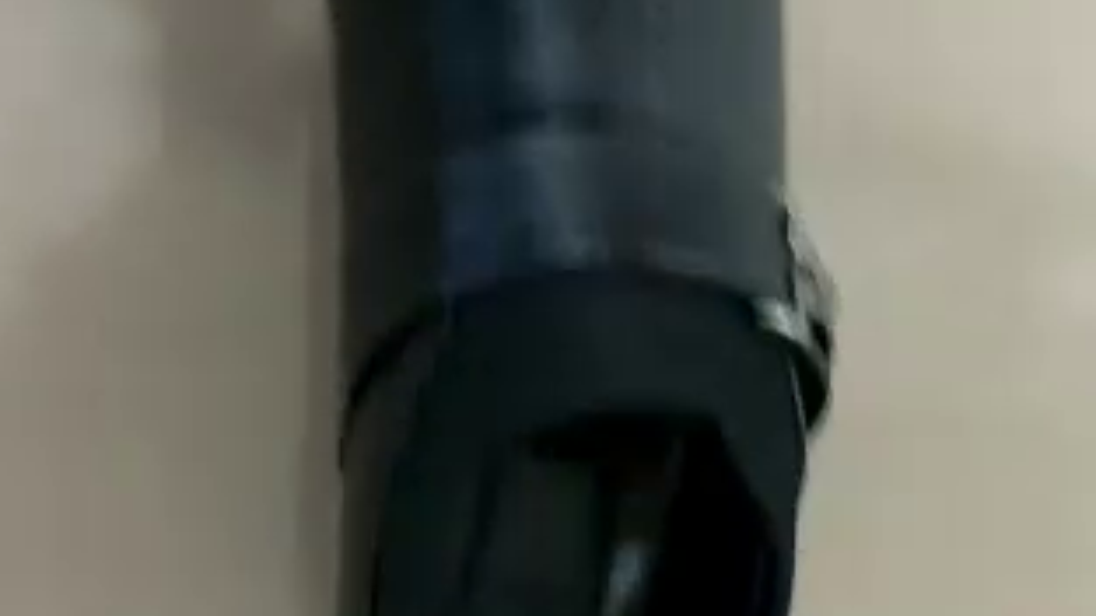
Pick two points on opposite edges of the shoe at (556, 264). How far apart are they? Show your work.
Actual size ~ 7.3 cm
Endpoints: (340, 268), (816, 260)
Apparent size = sqrt((816 - 340)**2 + (268 - 260)**2) = 476 px
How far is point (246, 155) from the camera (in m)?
0.236
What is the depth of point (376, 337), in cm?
17.8
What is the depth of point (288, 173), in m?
0.239
